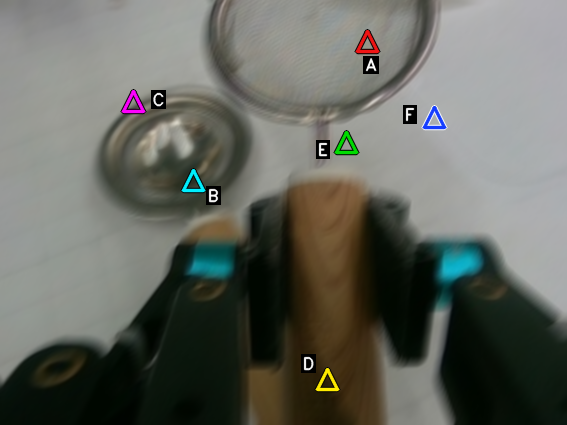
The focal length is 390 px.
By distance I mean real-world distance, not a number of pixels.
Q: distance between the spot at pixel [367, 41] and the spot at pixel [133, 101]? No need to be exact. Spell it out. sixteen centimetres
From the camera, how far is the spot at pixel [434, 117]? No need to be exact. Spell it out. twenty centimetres
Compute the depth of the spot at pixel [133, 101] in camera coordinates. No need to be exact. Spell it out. twenty-two centimetres
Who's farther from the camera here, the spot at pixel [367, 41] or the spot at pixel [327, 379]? the spot at pixel [367, 41]
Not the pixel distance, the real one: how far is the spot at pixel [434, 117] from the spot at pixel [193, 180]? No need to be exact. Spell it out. twelve centimetres
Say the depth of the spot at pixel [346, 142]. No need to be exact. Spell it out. nineteen centimetres
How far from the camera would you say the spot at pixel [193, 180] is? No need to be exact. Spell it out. eighteen centimetres
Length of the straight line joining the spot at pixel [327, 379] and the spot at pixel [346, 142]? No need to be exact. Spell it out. fourteen centimetres
